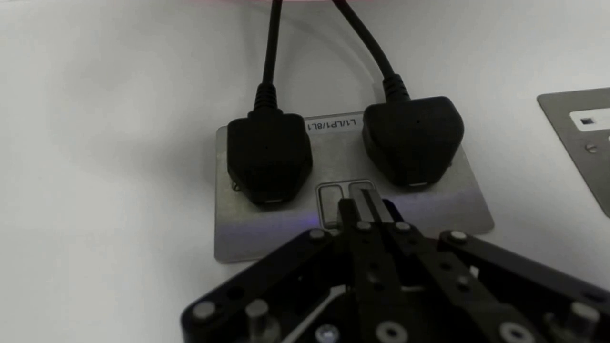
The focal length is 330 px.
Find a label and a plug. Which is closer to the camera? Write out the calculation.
Label: at (341, 123), depth ≈ 20.7 cm
Plug: at (413, 127), depth ≈ 17.1 cm
Compare the depths: 17.1 < 20.7
Closer to the camera: plug
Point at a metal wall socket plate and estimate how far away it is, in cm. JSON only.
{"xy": [443, 206], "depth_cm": 17.7}
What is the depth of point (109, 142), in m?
0.209
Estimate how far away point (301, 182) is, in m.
0.180
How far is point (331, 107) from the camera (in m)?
0.215
